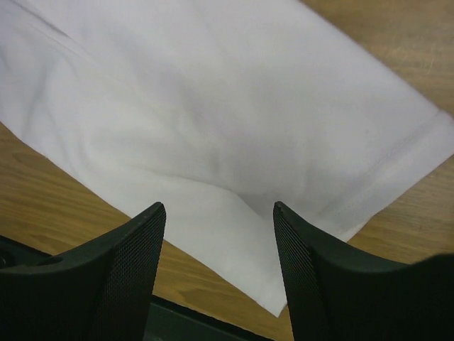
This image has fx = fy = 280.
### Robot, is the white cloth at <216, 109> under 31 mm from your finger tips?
No.

